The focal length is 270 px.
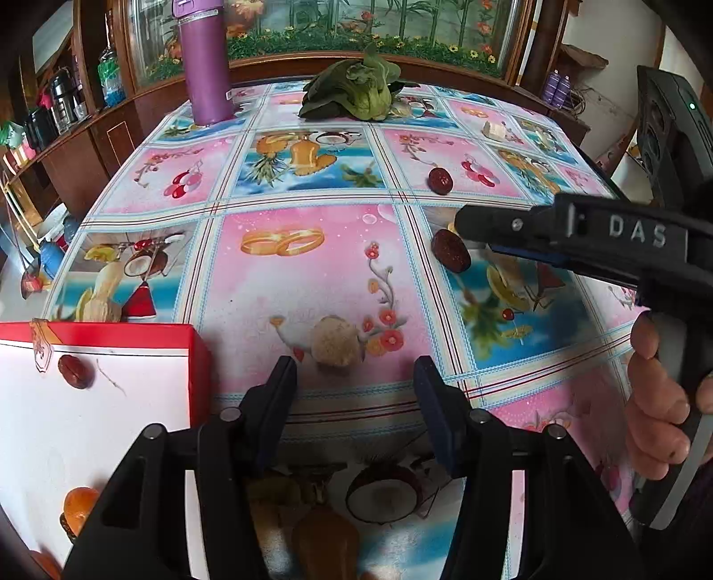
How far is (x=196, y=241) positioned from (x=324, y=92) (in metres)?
0.218

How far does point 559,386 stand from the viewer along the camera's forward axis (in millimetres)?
126

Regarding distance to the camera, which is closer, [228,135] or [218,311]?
[218,311]

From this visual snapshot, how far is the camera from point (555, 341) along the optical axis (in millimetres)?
143

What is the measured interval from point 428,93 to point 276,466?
532 millimetres

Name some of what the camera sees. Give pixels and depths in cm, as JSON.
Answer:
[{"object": "red-rimmed tray", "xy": [196, 353], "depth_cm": 10.2}]

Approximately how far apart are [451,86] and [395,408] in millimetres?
1365

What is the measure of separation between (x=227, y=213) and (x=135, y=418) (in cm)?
15.1

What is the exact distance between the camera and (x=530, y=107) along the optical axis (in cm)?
93.5

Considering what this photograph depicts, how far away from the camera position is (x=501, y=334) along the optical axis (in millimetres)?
144

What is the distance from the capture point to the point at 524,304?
15.7 cm

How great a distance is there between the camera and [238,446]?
0.067 metres

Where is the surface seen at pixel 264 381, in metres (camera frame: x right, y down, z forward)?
(-0.042, 0.041, 0.121)

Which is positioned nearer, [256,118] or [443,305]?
[443,305]

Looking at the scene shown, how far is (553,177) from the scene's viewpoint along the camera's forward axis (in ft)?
0.917

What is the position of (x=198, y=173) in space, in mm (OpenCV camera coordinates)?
(-147, -115, 213)

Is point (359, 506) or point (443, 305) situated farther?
point (443, 305)

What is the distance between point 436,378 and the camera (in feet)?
0.326
